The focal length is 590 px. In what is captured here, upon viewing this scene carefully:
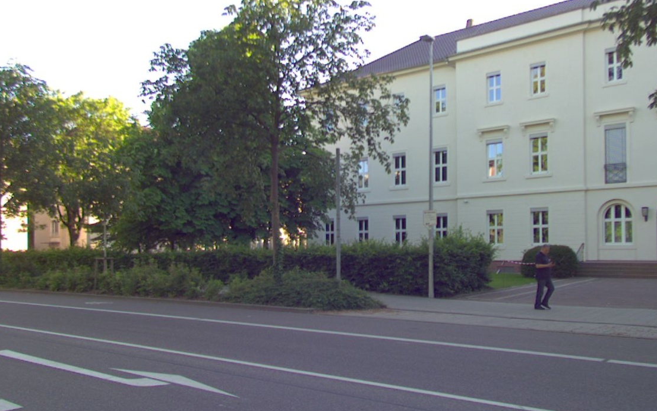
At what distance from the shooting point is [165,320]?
13.2 meters

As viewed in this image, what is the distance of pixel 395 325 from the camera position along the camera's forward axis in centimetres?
1274

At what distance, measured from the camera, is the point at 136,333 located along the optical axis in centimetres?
1081

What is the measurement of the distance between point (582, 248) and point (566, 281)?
5.61 metres

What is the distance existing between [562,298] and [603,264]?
36.4ft

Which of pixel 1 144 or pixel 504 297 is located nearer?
pixel 504 297

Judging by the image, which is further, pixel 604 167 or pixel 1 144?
pixel 604 167

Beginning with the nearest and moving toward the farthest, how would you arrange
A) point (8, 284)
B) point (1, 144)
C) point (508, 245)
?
point (8, 284), point (1, 144), point (508, 245)

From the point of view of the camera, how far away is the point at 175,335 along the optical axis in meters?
10.6

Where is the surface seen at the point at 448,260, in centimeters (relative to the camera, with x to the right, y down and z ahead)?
(399, 181, 1986)

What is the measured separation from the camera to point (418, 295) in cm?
2034

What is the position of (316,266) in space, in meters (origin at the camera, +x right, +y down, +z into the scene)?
(-0.49, 2.31, 22.85)

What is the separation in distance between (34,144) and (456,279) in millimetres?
19389

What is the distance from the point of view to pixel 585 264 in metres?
29.6

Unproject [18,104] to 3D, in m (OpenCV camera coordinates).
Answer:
(-13.52, -4.23, 25.70)

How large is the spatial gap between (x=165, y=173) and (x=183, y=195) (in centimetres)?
152

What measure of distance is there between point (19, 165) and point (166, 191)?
6.80m

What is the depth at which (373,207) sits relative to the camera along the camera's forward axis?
134 feet

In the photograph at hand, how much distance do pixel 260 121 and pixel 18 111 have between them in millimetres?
15272

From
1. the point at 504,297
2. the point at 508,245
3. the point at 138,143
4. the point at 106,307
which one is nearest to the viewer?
the point at 106,307

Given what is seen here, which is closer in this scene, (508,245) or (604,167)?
(604,167)

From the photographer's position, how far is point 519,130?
34.4 metres

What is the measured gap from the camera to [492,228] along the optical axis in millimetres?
35235
